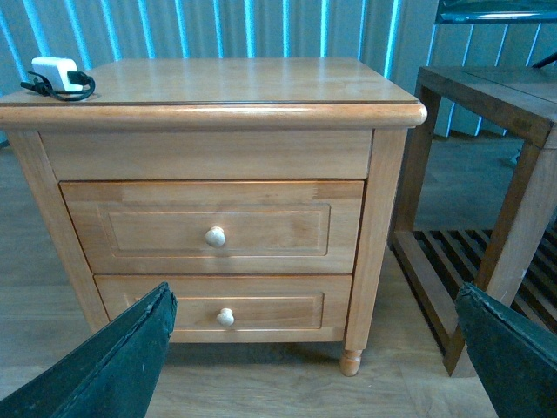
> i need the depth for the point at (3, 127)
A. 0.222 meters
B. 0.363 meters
B.
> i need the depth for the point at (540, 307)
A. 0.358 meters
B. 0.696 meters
B.
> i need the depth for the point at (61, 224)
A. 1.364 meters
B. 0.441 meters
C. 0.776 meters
B.
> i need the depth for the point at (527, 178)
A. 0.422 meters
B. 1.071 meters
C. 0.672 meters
A.
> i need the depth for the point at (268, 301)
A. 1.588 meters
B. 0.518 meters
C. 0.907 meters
B.
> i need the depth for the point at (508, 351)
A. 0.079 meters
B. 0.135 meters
A.
